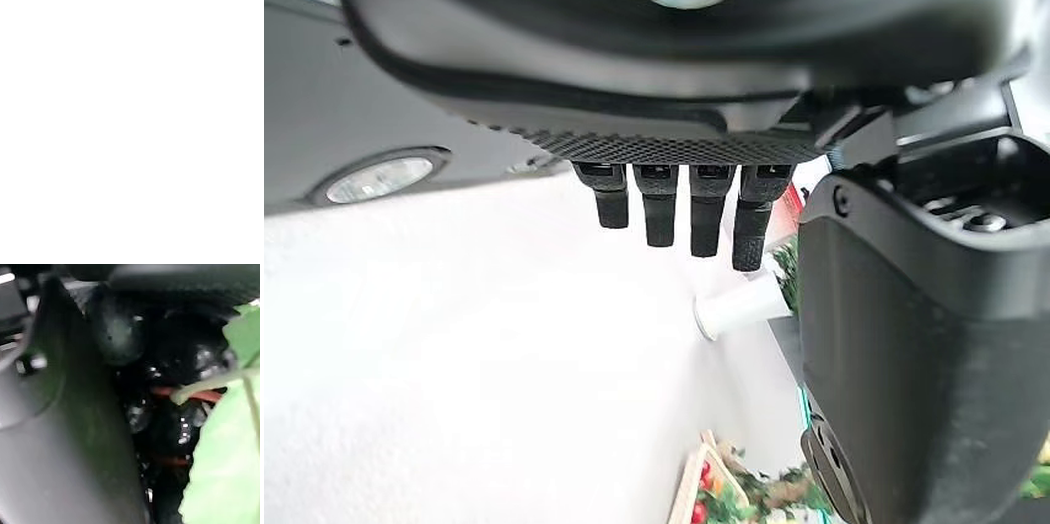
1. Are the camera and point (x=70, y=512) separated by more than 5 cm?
yes
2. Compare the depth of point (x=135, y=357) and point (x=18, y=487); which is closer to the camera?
point (x=18, y=487)
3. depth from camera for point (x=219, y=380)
~7.2 cm
